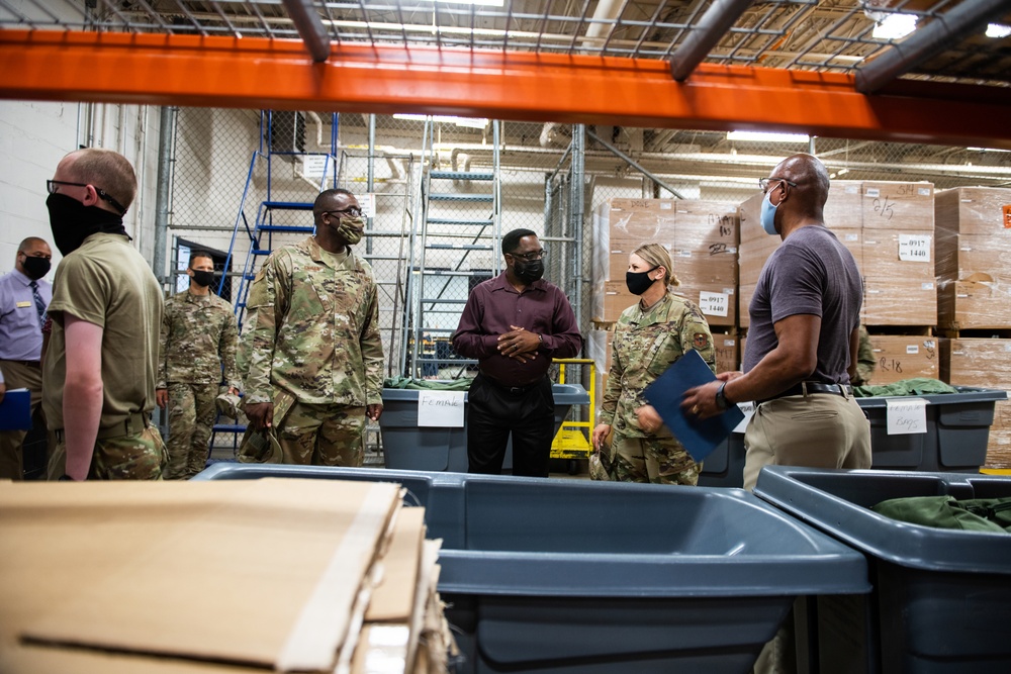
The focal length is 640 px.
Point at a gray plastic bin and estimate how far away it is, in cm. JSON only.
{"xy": [446, 441], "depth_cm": 333.3}
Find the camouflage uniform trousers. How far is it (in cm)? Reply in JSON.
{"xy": [118, 457], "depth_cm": 176.0}
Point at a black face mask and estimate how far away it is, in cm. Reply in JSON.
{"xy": [79, 222], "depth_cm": 177.7}
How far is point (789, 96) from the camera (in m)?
1.18
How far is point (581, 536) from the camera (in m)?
1.61
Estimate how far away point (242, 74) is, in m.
1.14
